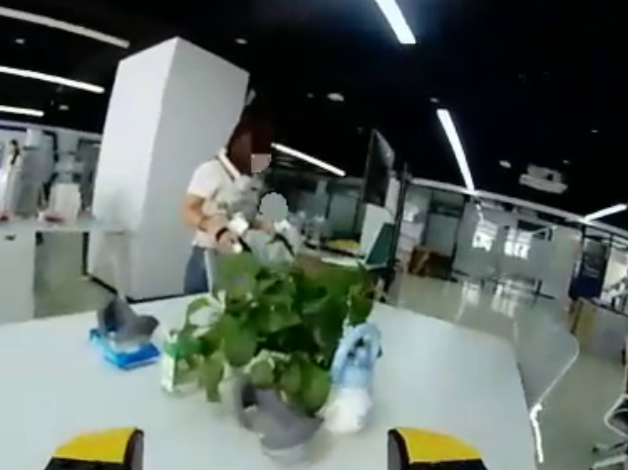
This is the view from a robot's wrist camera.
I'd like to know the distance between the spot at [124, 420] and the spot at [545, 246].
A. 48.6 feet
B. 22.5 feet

B

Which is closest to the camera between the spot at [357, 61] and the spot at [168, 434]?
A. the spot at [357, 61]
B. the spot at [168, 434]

B

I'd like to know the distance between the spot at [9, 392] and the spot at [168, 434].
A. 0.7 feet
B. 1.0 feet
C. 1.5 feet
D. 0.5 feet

B

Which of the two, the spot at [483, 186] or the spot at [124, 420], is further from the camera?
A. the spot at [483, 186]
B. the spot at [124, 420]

A

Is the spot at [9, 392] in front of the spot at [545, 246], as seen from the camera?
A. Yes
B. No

A

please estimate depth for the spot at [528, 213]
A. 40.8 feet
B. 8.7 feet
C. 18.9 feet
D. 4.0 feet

C

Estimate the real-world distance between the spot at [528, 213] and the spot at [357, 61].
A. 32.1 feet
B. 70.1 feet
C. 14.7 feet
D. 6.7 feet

C

